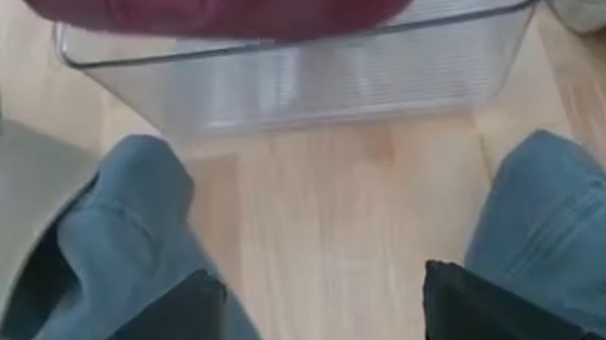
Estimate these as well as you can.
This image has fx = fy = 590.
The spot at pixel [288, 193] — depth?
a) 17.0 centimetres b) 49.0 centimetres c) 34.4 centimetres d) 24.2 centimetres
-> c)
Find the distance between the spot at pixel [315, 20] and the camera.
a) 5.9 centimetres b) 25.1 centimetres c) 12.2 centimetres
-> b)
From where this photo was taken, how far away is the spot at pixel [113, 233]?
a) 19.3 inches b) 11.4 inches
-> b)
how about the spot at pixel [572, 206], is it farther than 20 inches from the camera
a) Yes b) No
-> b)
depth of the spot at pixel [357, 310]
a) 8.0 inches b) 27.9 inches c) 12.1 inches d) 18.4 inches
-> c)
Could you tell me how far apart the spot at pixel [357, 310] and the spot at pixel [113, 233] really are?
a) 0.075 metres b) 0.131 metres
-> b)
